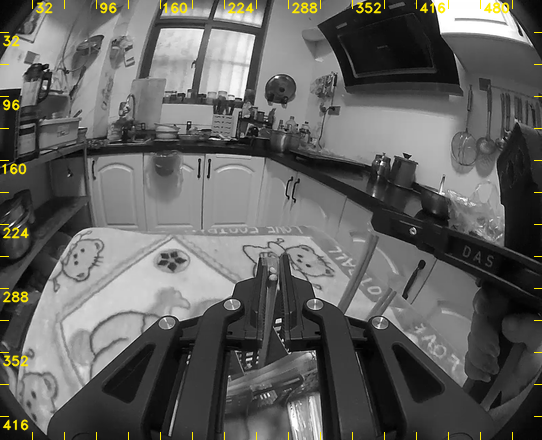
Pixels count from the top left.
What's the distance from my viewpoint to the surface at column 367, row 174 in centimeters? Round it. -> approximately 102cm
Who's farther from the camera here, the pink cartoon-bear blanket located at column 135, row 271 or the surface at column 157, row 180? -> the surface at column 157, row 180
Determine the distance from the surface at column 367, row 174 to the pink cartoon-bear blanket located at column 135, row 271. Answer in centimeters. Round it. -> approximately 109cm
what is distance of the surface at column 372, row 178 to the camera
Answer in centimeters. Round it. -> approximately 91cm
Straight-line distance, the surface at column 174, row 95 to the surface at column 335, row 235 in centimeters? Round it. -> approximately 172cm
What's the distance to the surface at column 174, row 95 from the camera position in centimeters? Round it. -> approximately 147cm
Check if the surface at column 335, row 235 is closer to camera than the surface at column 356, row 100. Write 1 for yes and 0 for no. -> 1
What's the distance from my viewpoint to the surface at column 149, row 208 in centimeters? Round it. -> approximately 124cm
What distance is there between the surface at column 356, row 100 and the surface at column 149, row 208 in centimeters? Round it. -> approximately 166cm
